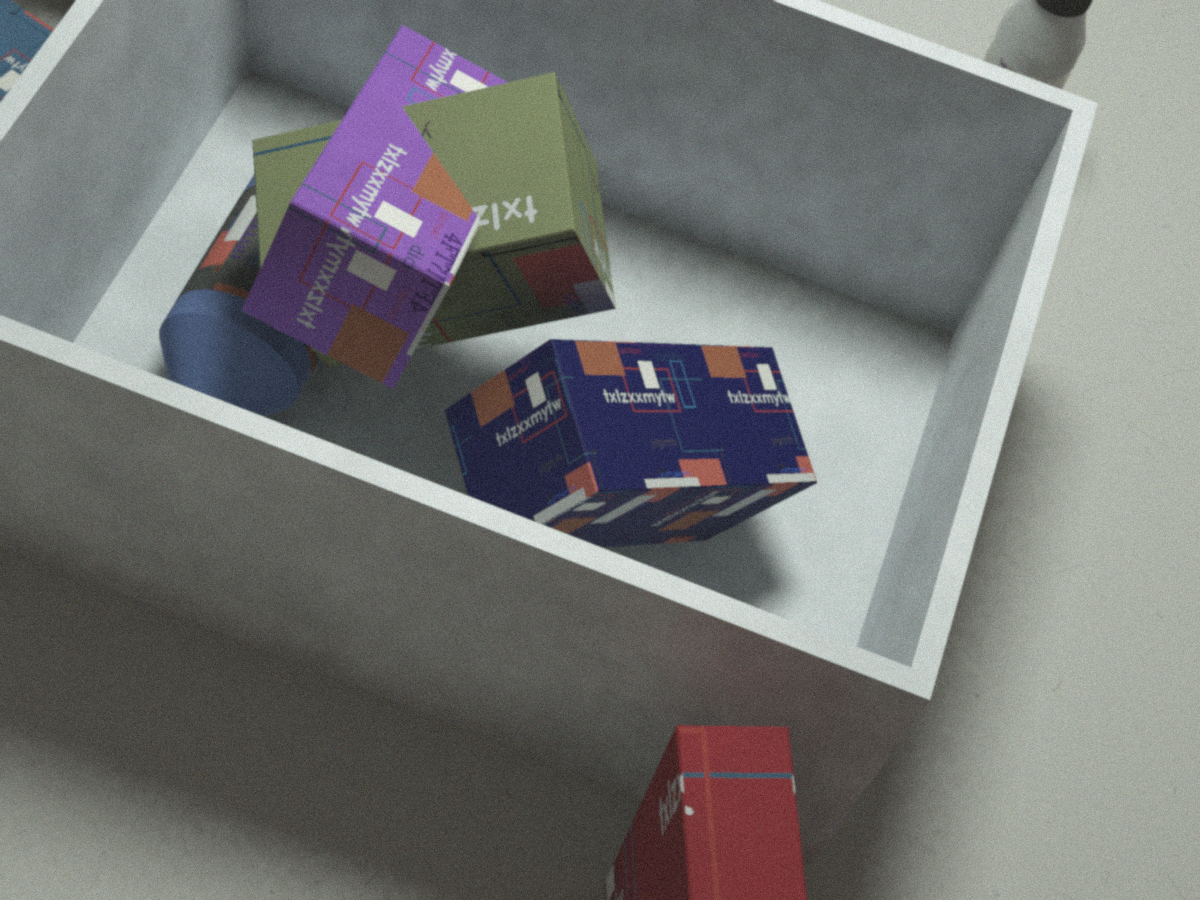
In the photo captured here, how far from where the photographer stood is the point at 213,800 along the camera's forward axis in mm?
761

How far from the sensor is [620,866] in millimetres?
731

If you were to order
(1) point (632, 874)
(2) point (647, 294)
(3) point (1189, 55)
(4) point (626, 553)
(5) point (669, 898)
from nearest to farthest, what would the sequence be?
1. (5) point (669, 898)
2. (1) point (632, 874)
3. (4) point (626, 553)
4. (2) point (647, 294)
5. (3) point (1189, 55)

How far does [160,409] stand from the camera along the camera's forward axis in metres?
0.662

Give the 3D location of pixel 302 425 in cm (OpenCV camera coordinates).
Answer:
(-13.5, -1.1, 85.6)

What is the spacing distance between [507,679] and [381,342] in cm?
14.1

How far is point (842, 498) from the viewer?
878 millimetres

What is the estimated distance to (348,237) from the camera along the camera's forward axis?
0.694 m

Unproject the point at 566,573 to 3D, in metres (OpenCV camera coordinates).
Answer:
(-0.012, 0.043, 0.657)

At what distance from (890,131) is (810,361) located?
127 mm

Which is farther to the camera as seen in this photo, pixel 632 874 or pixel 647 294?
pixel 647 294

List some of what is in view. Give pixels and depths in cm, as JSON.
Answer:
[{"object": "box", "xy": [373, 222], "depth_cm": 70.1}]

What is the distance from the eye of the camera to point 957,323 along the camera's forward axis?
93.0 cm

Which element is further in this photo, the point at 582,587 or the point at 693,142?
the point at 693,142

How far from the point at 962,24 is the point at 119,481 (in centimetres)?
57.3

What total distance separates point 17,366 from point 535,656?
0.716 feet

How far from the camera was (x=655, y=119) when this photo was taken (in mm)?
888

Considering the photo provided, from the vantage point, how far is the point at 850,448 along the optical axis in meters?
0.893
